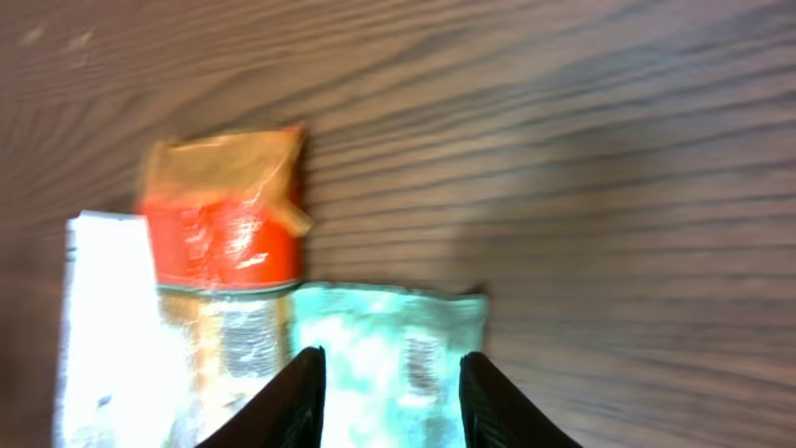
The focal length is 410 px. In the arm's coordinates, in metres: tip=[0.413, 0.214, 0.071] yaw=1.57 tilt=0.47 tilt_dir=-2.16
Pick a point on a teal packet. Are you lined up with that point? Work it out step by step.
Teal packet: at (396, 335)
Where the gripper would land: (469, 277)
Error right in the picture ≈ -0.027 m
Error up in the picture ≈ -0.025 m
Picture right, in the arm's axes = (cos(yaw), sin(yaw)) = (cos(1.57), sin(1.57)) = (0.001, 1.000)
Picture up, in the arm's axes = (-sin(yaw), cos(yaw)) = (-1.000, 0.001)
Move = error right * picture right + error up * picture up = -0.027 * (0.001, 1.000) + (-0.025) * (-1.000, 0.001) = (0.025, -0.027) m
Goal = tip + move = (0.413, 0.214) + (0.025, -0.027) = (0.438, 0.187) m
Distance to move = sqrt(0.025^2 + (-0.027)^2) = 0.037 m
Lined up (within 0.02 m)? 0.037 >= 0.02, so no
